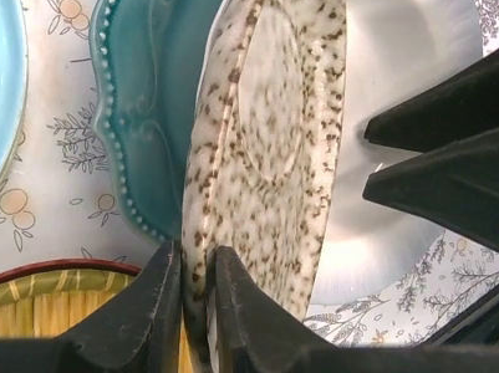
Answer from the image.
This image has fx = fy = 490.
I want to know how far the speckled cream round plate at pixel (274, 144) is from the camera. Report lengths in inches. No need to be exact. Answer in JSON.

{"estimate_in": 7}

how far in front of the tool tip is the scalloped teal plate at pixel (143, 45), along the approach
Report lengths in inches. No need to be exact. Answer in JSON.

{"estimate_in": 3}

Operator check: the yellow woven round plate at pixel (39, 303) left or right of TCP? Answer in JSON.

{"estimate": "left"}

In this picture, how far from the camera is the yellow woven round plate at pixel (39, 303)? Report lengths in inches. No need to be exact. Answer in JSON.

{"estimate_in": 8}

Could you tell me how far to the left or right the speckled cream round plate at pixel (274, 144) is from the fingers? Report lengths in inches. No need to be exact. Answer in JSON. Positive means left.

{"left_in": -1}

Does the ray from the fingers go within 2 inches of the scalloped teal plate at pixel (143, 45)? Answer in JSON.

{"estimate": true}

